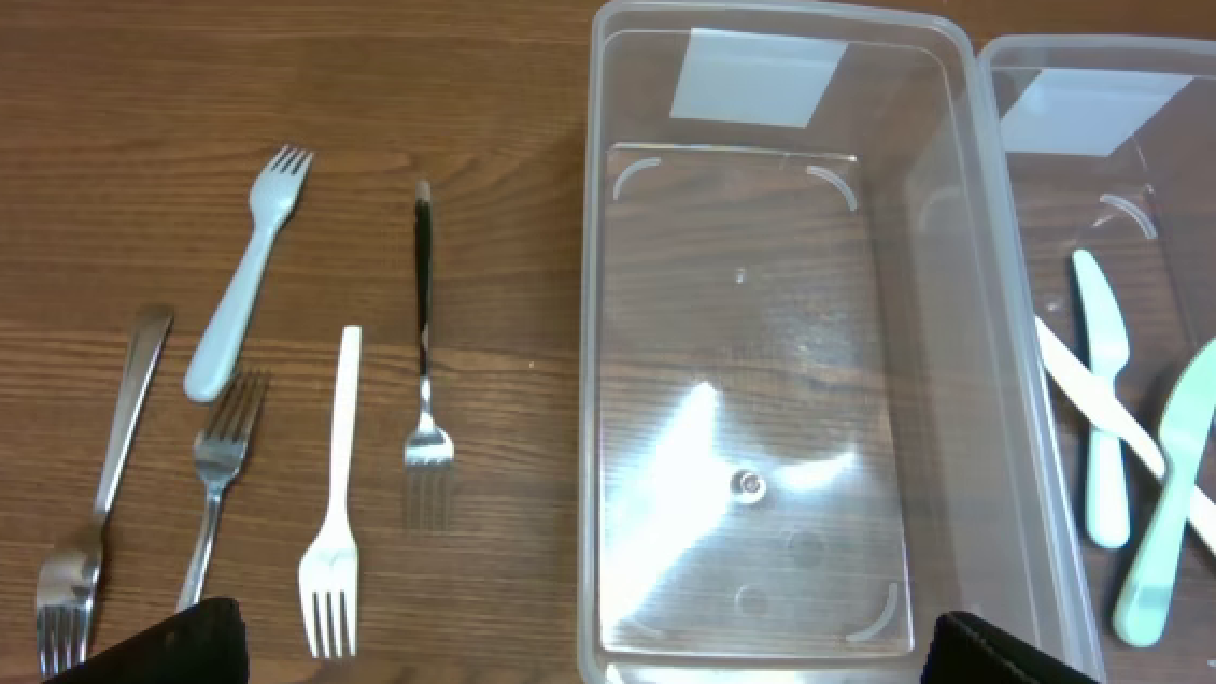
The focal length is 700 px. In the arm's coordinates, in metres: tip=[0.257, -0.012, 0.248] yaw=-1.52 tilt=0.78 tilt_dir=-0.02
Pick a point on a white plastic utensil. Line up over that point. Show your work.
White plastic utensil: pixel (1150, 581)
Spot straight below the gripper: (553, 621)
Error right in the picture ≈ 0.297 m
Error up in the picture ≈ 0.020 m
Picture right, in the arm's axes = (cos(yaw), sin(yaw)) = (cos(-1.52), sin(-1.52)) = (0.051, -0.999)
Picture up, in the arm's axes = (-sin(yaw), cos(yaw)) = (0.999, 0.051)
Move = error right × picture right + error up × picture up = 0.297 × (0.051, -0.999) + 0.020 × (0.999, 0.051) = (0.035, -0.296) m
New position = tip + move = (0.257, -0.012) + (0.035, -0.296) = (0.292, -0.308) m
Length of the move = √(0.035² + (-0.296)²) = 0.298 m
Lined up to begin with (within 0.02 m)? 0.298 ≥ 0.02, so no
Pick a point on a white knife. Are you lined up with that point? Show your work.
White knife: pixel (1107, 491)
Spot straight below the gripper: (553, 621)
Error right in the picture ≈ 0.288 m
Error up in the picture ≈ 0.065 m
Picture right, in the arm's axes = (cos(yaw), sin(yaw)) = (cos(-1.52), sin(-1.52)) = (0.051, -0.999)
Picture up, in the arm's axes = (-sin(yaw), cos(yaw)) = (0.999, 0.051)
Move = error right × picture right + error up × picture up = 0.288 × (0.051, -0.999) + 0.065 × (0.999, 0.051) = (0.080, -0.284) m
New position = tip + move = (0.257, -0.012) + (0.080, -0.284) = (0.337, -0.296) m
Length of the move = √(0.080² + (-0.284)²) = 0.295 m
Lined up (within 0.02 m)? 0.295 ≥ 0.02, so no
